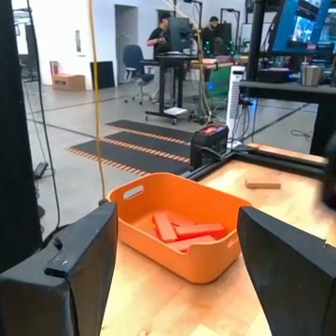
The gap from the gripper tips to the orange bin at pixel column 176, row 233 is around 14 in.
